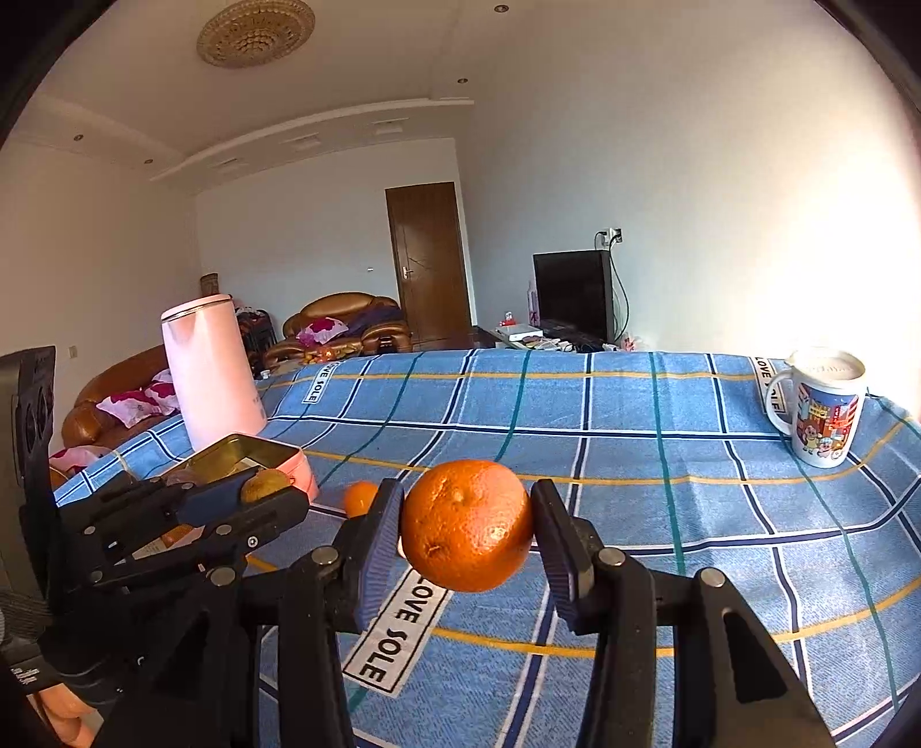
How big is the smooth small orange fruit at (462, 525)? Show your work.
True size ≈ 4.1 cm
Endpoints: (400, 525), (532, 525)
Size in the image = 532 - 400 = 132 px
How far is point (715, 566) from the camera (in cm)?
15.8
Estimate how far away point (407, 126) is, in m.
3.23
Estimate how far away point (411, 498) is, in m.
0.11
